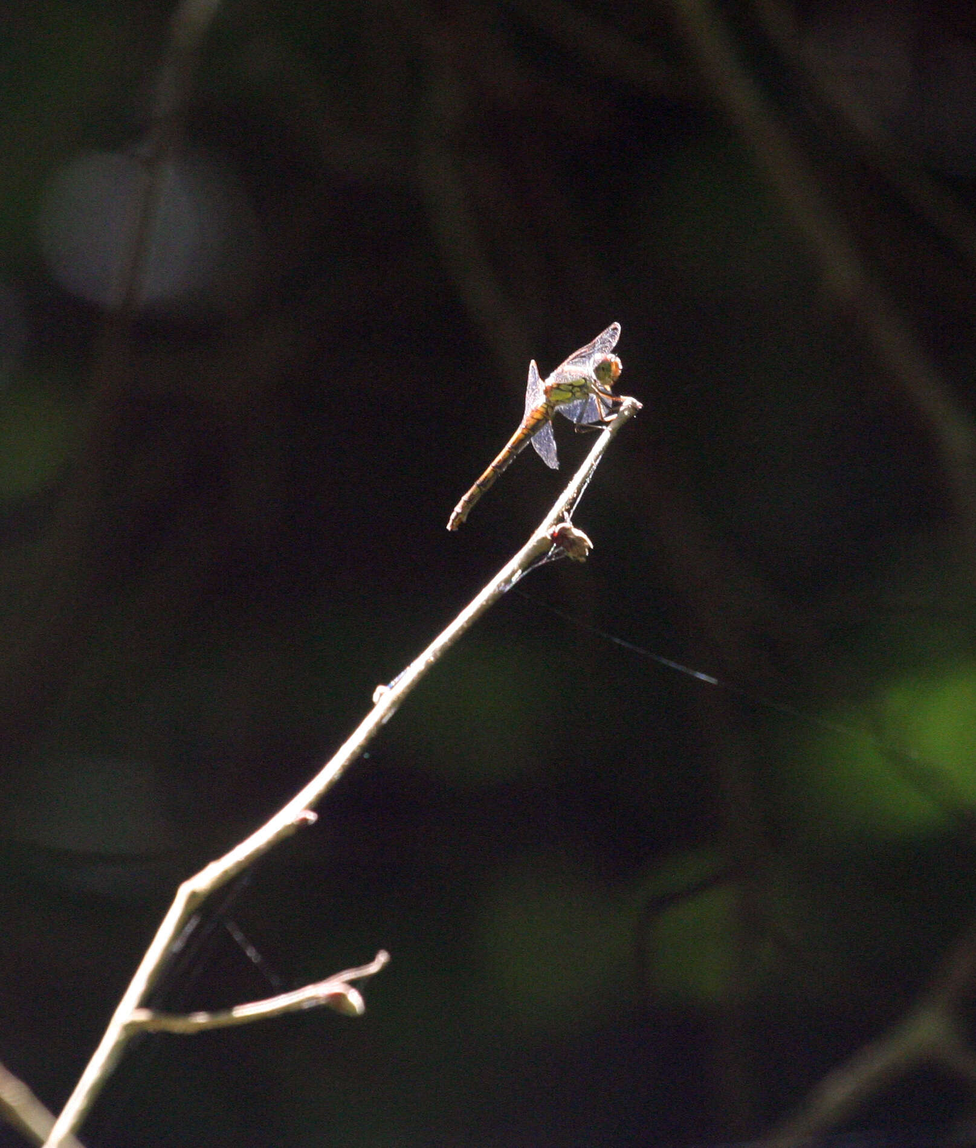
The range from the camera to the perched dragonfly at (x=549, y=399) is 92 mm.
